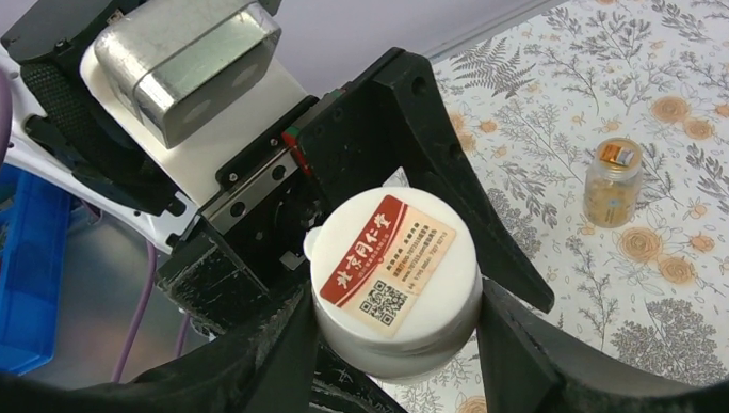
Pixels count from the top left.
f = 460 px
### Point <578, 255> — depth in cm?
46

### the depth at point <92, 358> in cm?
61

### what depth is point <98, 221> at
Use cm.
75

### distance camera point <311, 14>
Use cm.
68

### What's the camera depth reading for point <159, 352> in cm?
57

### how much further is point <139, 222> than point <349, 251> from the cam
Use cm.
33

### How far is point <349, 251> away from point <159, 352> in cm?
55

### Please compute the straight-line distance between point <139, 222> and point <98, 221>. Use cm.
37

